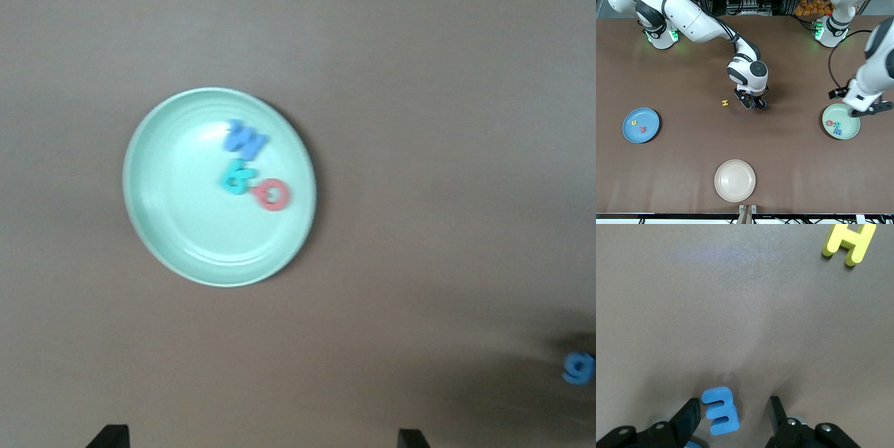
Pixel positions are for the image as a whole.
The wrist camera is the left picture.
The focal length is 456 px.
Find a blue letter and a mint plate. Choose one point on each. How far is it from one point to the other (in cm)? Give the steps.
Blue letter: pixel (579, 369), depth ≈ 46.7 cm
Mint plate: pixel (184, 204), depth ≈ 49.0 cm
Offset in the image plane ≈ 44.9 cm
Depth offset = 49.0 − 46.7 = 2.3 cm
Straight-line distance = √(offset in the image plane² + depth offset²) = √(44.9² + 2.3²) = 45.0 cm
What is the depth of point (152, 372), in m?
0.577
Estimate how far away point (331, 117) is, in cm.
43.7
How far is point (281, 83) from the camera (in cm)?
43.6
